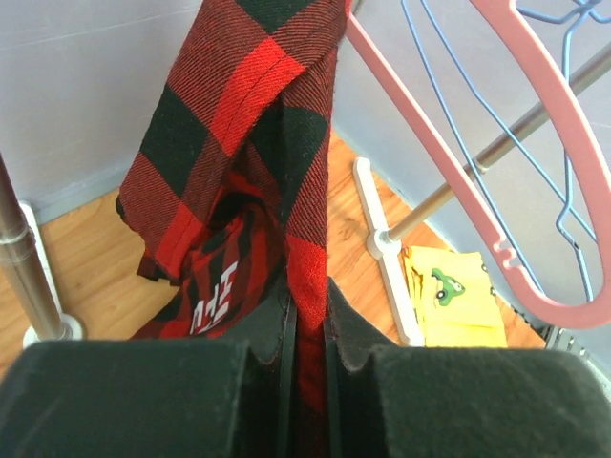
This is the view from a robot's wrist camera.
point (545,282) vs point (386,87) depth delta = 386 millimetres
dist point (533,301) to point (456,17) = 496 millimetres
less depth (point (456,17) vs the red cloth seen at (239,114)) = The red cloth seen at (239,114)
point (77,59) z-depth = 378 millimetres
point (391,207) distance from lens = 747 millimetres
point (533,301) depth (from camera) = 281 millimetres
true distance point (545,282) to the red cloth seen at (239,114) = 782 millimetres
